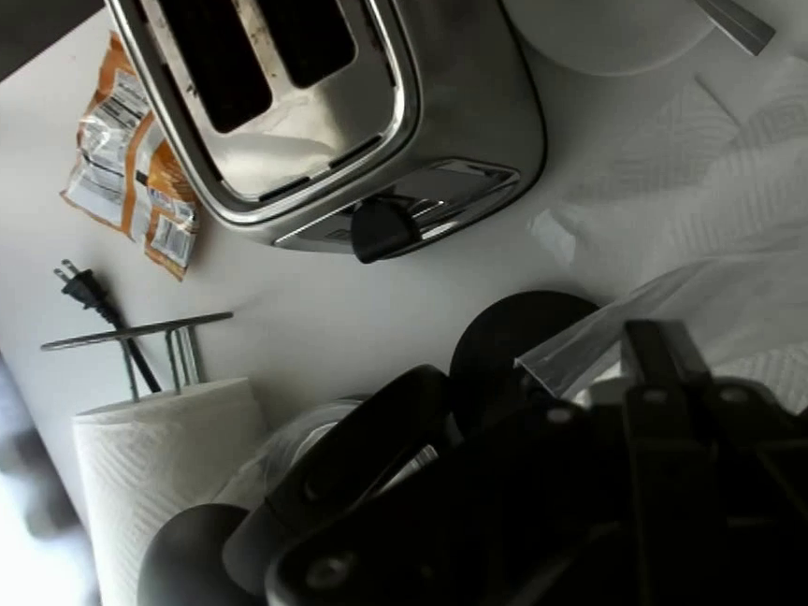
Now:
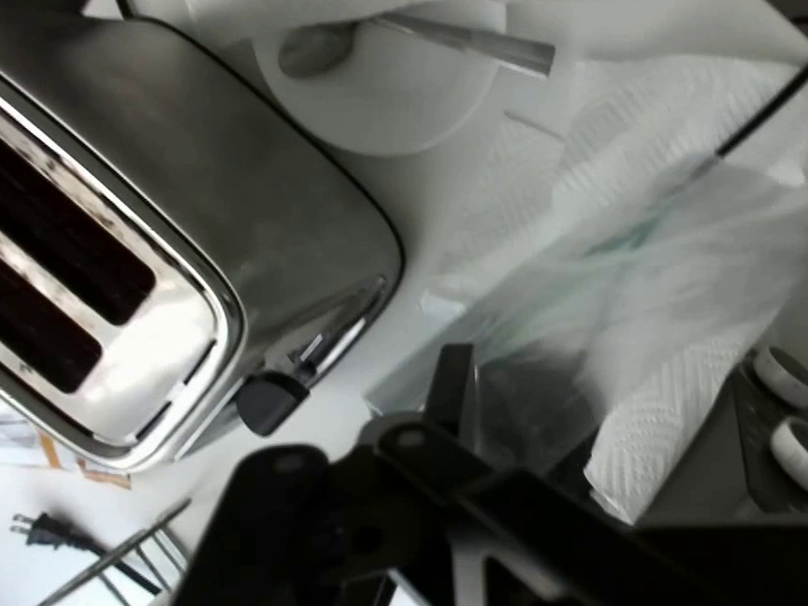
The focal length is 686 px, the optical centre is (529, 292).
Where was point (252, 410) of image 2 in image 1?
[362, 231]
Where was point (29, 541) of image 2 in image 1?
[65, 289]
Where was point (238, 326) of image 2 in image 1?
[406, 136]
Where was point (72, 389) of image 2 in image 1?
[224, 129]
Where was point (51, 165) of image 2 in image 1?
out of view
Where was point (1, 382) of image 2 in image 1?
[163, 94]
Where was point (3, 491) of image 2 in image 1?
[65, 235]
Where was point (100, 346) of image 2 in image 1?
[271, 98]
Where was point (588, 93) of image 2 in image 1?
[786, 88]
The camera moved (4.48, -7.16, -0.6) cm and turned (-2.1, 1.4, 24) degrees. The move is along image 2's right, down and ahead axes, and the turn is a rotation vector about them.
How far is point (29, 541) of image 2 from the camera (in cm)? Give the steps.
Match in image 1: (65, 289)
Lens distortion: small
With the camera's turn undone = (65, 289) rotated by (2.1, -1.4, -24) degrees = (77, 459)
Parallax in y = 459 - 541 = -82 px
Pixels from centre = 459 - 292 = 167 px
Depth = (focal length * move down - pixels from centre * move ahead) / parallax = (686 * (-7.16) - 167 * (-0.6)) / (-82) = (-4911.76 - (-100.2)) / (-82) = -4811.56 / (-82) = 58.7 cm
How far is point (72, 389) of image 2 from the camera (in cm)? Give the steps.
Match in image 1: (224, 129)
Lens distortion: small
With the camera's turn undone = (224, 129) rotated by (2.1, -1.4, -24) degrees = (156, 246)
Parallax in y = 246 - 389 = -143 px
Pixels from centre = 246 - 292 = -46 px
Depth = (focal length * move down - pixels from centre * move ahead) / parallax = (686 * (-7.16) - (-46) * (-0.6)) / (-143) = (-4911.76 - 27.6) / (-143) = -4939.36 / (-143) = 34.5 cm
